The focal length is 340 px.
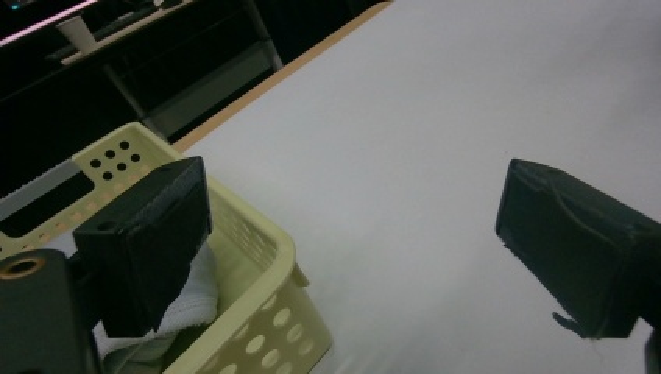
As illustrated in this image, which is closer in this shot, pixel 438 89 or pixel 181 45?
pixel 438 89

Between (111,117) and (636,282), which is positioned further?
(111,117)

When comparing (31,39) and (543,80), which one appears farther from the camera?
(31,39)

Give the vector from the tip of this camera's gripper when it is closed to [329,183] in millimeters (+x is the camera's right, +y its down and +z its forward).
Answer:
(-11, -6, 182)

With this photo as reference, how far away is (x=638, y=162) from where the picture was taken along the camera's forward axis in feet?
0.678

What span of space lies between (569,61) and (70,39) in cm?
128.8

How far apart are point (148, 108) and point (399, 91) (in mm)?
1615

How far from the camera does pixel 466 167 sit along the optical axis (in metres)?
0.252

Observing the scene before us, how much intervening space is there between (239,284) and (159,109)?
165.9 centimetres

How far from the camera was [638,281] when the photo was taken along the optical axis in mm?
61

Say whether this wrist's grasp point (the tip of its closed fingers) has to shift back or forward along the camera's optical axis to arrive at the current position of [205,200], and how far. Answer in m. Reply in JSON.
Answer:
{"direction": "back", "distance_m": 0.020}

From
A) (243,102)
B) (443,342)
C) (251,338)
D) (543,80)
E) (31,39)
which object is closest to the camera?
(251,338)

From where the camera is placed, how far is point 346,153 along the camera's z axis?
31.8 cm

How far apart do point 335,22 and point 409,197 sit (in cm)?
253.7

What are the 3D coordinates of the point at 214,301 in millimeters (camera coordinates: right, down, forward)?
(-73, 72, 211)

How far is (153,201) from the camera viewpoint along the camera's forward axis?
73mm

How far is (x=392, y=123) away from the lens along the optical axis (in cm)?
32.9

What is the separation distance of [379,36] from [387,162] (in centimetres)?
32.2

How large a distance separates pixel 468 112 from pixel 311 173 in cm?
15.1

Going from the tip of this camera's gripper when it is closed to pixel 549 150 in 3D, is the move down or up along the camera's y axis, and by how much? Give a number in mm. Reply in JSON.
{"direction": "up", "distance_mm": 28}

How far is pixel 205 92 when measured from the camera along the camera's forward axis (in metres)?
1.762

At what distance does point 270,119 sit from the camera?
43.1cm

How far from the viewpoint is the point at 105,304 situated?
0.065m

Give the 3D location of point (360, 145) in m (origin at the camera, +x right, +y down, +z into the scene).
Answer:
(0.028, -0.039, 0.320)

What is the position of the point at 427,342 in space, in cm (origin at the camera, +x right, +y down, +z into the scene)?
(4.9, 7.9, 17.1)

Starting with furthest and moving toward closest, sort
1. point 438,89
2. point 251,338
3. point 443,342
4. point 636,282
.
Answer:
1. point 438,89
2. point 443,342
3. point 251,338
4. point 636,282

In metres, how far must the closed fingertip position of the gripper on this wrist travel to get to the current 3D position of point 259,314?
0.070
